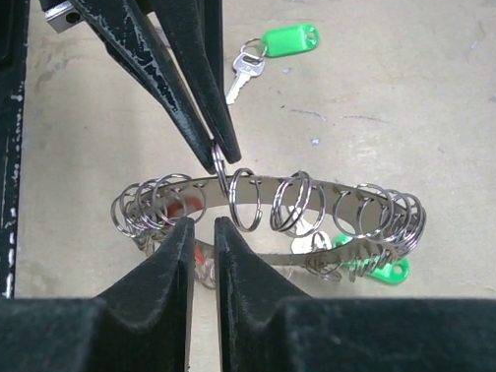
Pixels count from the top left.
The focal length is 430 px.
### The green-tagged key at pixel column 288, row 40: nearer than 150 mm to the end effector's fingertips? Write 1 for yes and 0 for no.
0

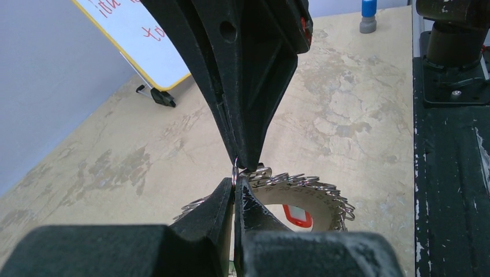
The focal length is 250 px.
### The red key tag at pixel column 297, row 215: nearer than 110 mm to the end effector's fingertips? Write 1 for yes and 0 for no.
1

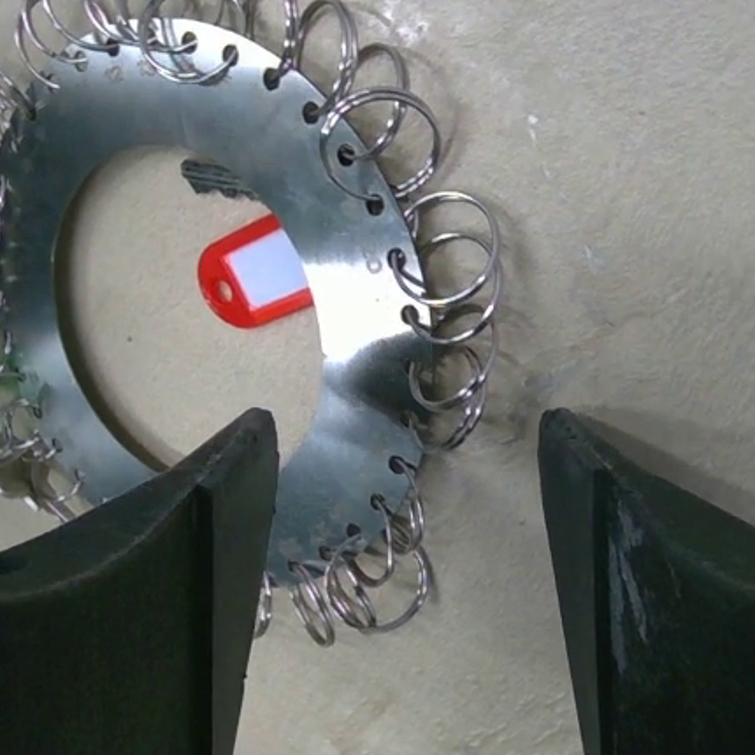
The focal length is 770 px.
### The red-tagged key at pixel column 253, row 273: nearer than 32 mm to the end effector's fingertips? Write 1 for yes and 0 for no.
0

